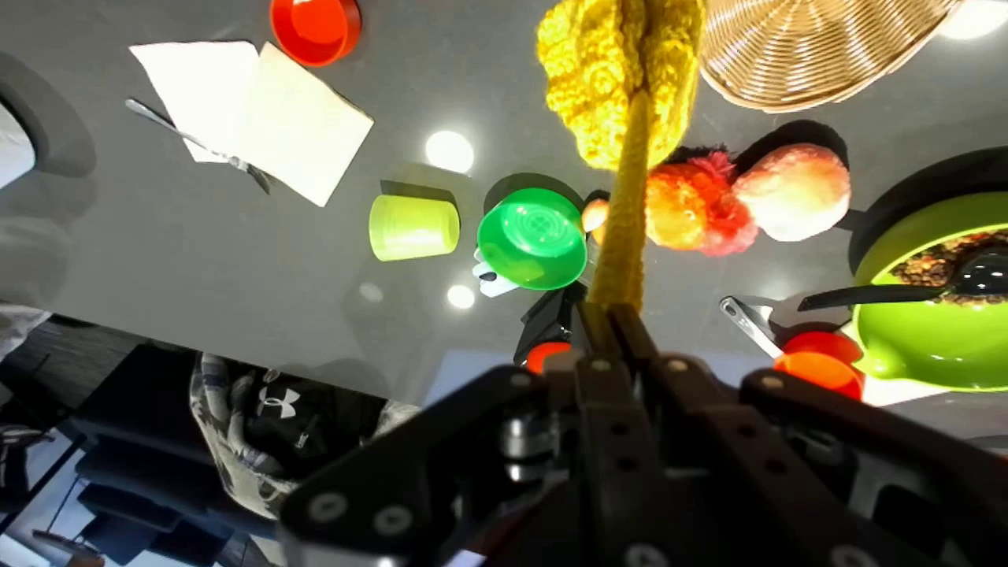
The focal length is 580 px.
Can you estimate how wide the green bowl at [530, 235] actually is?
115 mm

